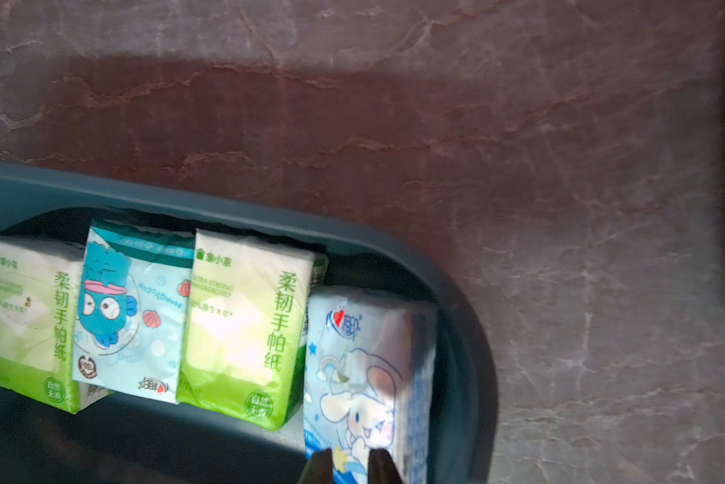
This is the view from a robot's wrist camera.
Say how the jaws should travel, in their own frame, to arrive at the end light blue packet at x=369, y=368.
Right: 0.3 inches, up: 0.2 inches and forward: 1.4 inches.

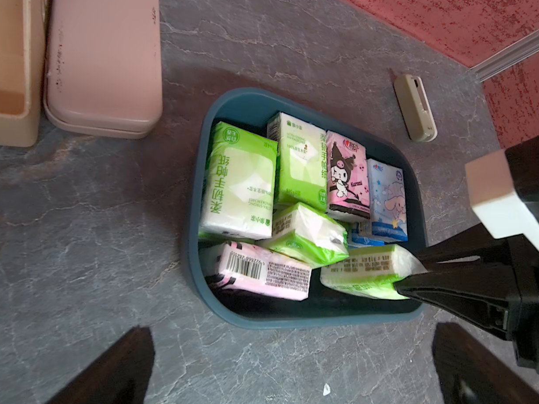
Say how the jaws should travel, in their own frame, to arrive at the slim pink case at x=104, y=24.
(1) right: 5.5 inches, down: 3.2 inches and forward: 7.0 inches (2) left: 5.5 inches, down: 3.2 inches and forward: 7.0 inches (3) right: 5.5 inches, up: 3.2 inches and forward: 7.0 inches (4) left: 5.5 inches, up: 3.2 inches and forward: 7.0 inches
4

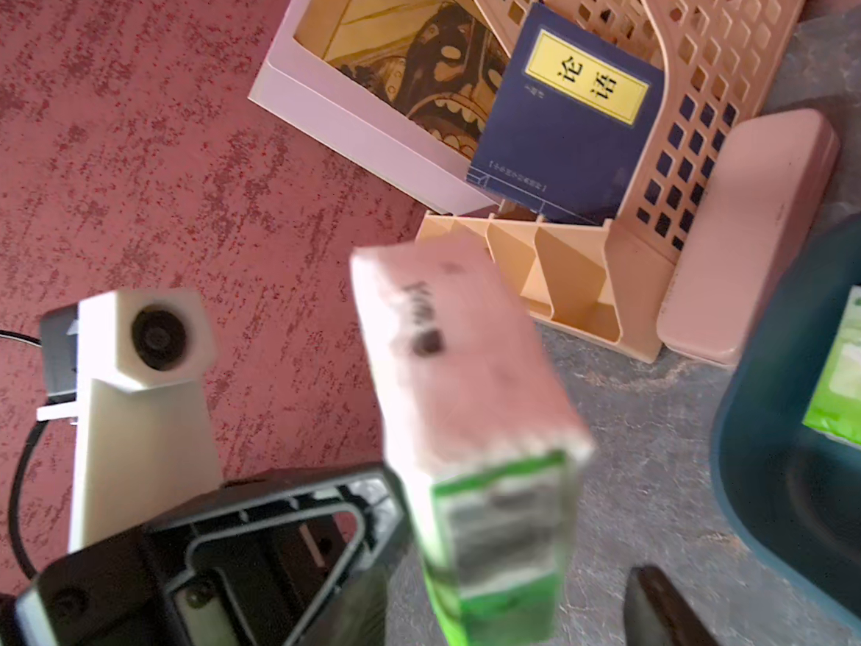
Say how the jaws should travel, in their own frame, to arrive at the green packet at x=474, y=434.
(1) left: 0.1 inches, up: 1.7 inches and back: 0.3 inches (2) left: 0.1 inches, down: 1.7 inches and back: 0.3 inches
1

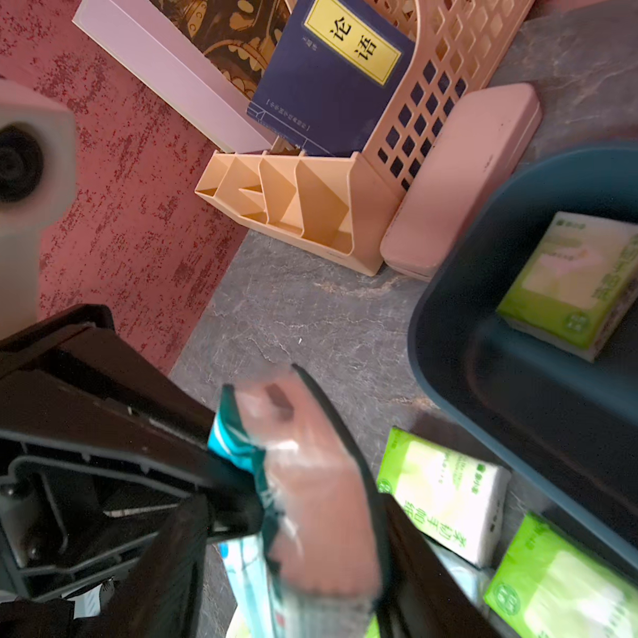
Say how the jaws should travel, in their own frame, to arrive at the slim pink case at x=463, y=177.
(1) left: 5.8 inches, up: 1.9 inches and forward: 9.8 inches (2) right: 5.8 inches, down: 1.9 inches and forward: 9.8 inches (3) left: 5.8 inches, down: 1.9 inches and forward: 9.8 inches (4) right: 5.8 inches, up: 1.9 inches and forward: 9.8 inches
4

